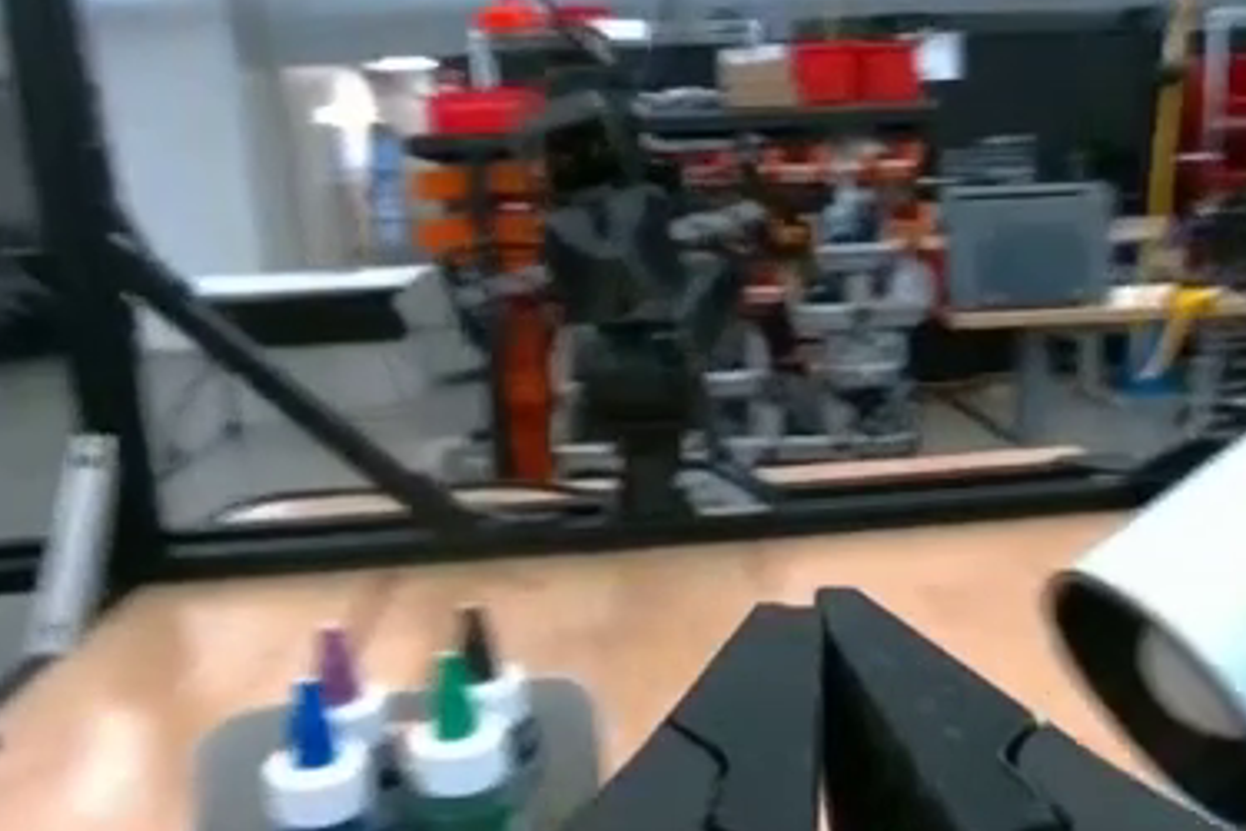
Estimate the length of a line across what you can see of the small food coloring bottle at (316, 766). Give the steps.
Actual size ≈ 2.9 cm
Edge pixels: (265, 771), (371, 762)
Size in pixels = √((371 − 265)² + (771 − 762)²) = 106 px
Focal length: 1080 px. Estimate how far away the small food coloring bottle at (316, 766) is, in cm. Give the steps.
Distance = focal length × actual size / size in pixels = 1080 × 2.9 / 106 = 29.5 cm
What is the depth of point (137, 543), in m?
0.723
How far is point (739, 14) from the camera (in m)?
4.429
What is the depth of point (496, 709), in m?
0.338
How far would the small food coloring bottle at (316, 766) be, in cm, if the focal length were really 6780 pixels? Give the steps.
Distance = focal length × actual size / size in pixels = 6780 × 2.9 / 106 = 185.5 cm
